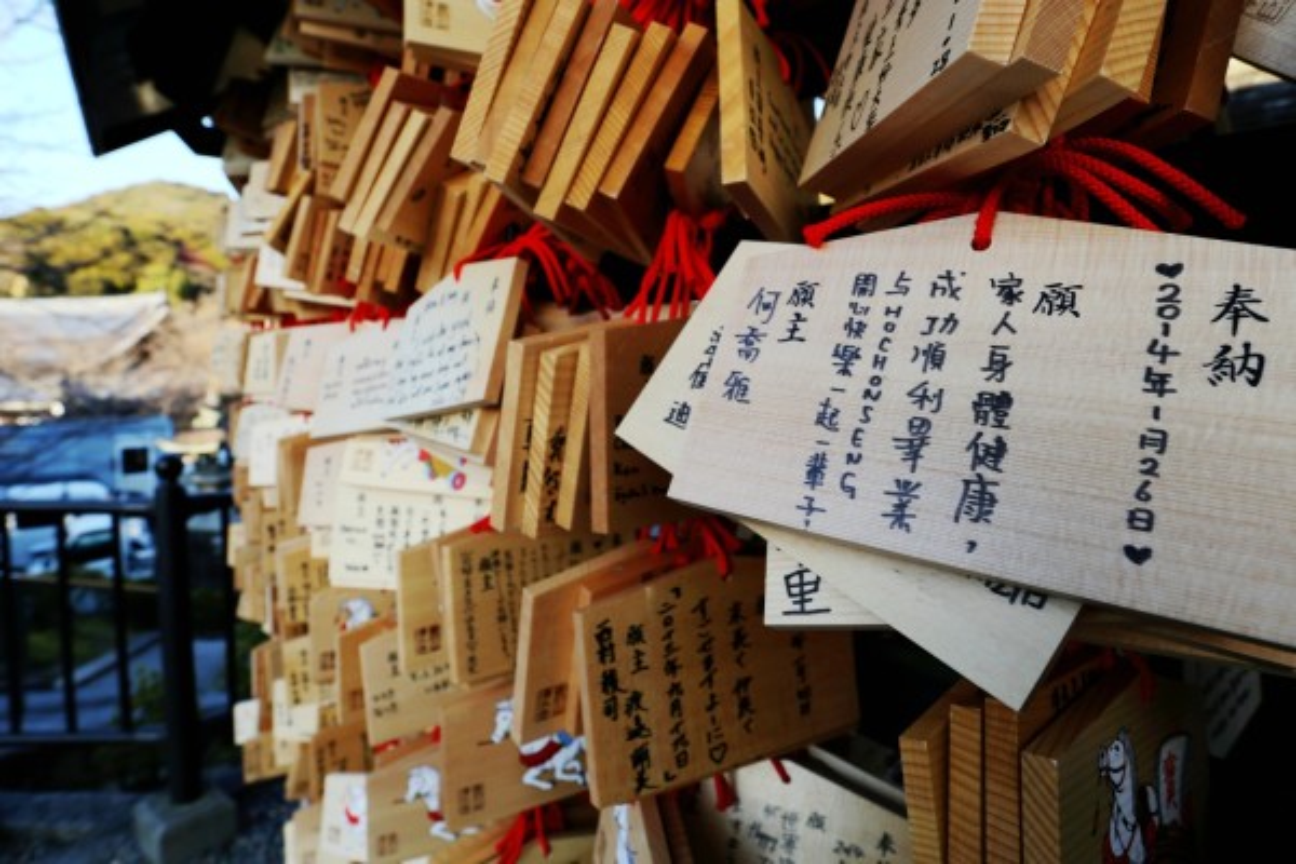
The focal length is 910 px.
### Does the metal pole located at (176,633) stretch wider than 0.2 m?
A: Yes
B: No
B

### Guess the length of the metal pole located at (176,633).
A: 0.75 m
B: 1.05 m
B

